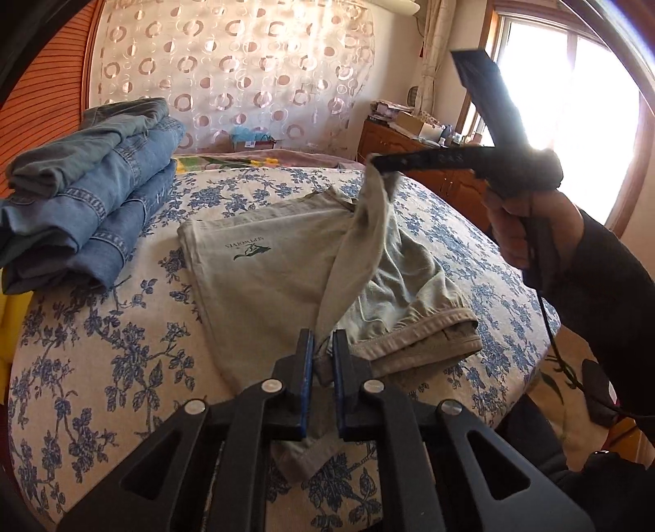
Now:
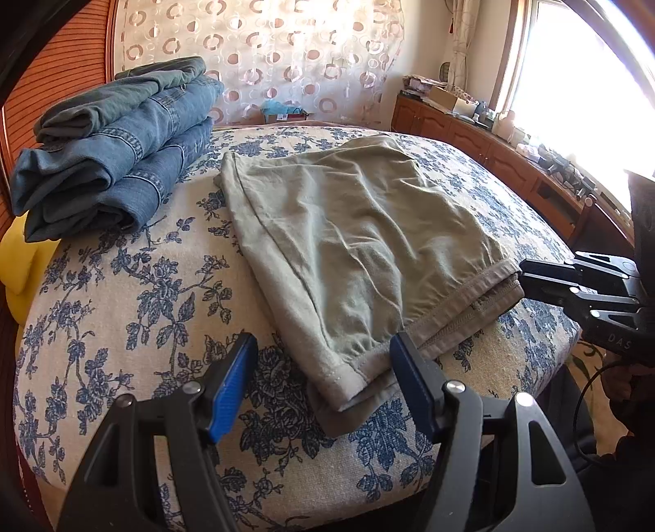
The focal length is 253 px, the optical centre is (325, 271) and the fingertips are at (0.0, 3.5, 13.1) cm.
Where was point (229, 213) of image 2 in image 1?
[188, 275]
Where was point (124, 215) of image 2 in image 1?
[92, 278]
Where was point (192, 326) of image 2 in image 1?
[162, 392]
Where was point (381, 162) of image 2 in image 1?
[336, 214]
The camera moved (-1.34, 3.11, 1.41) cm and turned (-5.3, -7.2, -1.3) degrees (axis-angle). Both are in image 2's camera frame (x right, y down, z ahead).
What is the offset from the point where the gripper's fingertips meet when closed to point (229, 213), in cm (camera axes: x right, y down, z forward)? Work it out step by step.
In image 1: (188, 275)
Lens distortion: too large to triangulate
Depth ≈ 19.7 cm
Right of the camera ≈ -8.1 cm
Down from the camera ≈ -4.9 cm
Offset = (right, down, depth) - fingertips = (-8.1, -4.9, 19.7) - (0.0, 3.5, 13.1) = (-8.1, -8.4, 6.6) cm
If I closed now, would that point be between the fingertips? no
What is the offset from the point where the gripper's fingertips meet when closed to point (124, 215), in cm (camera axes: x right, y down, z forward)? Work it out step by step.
In image 1: (92, 278)
Lens distortion: too large to triangulate
Depth ≈ 15.1 cm
Right of the camera ≈ -16.1 cm
Down from the camera ≈ -4.5 cm
Offset = (right, down, depth) - fingertips = (-16.1, -4.5, 15.1) - (0.0, 3.5, 13.1) = (-16.1, -8.0, 2.0) cm
If I closed now, would that point be between the fingertips? no
